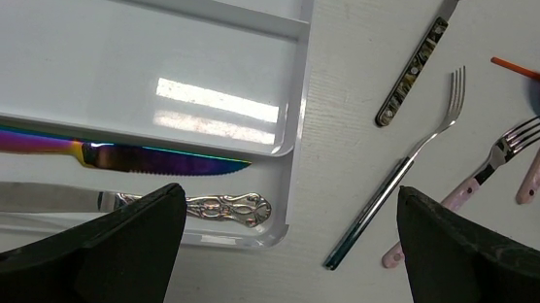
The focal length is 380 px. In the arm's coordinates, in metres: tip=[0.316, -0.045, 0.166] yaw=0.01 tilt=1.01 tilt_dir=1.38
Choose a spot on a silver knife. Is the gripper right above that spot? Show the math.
Silver knife: pixel (20, 197)
Where the gripper would land: (236, 189)
Gap right in the picture: about -0.144 m
Gap up in the picture: about -0.007 m
Picture right, in the arm's axes = (cos(yaw), sin(yaw)) = (cos(0.01), sin(0.01)) = (1.000, 0.010)
Picture up, in the arm's axes = (-sin(yaw), cos(yaw)) = (-0.010, 1.000)
Move = gap right * picture right + gap up * picture up = -0.144 * (1.000, 0.010) + (-0.007) * (-0.010, 1.000) = (-0.144, -0.008) m
New position = tip + move = (0.316, -0.045) + (-0.144, -0.008) = (0.172, -0.053) m
Length of the move = sqrt((-0.144)^2 + (-0.008)^2) = 0.144 m
Lined up (within 0.02 m)? 0.144 >= 0.02, so no
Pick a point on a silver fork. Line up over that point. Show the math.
Silver fork: pixel (458, 78)
Where the gripper would land: (236, 189)
Gap right in the picture: about 0.206 m
Gap up in the picture: about 0.106 m
Picture right, in the arm's axes = (cos(yaw), sin(yaw)) = (cos(0.01), sin(0.01)) = (1.000, 0.010)
Picture up, in the arm's axes = (-sin(yaw), cos(yaw)) = (-0.010, 1.000)
Move = gap right * picture right + gap up * picture up = 0.206 * (1.000, 0.010) + 0.106 * (-0.010, 1.000) = (0.205, 0.108) m
New position = tip + move = (0.316, -0.045) + (0.205, 0.108) = (0.521, 0.063) m
Length of the move = sqrt(0.205^2 + 0.108^2) = 0.232 m
Lined up already (within 0.02 m)? 0.232 >= 0.02, so no
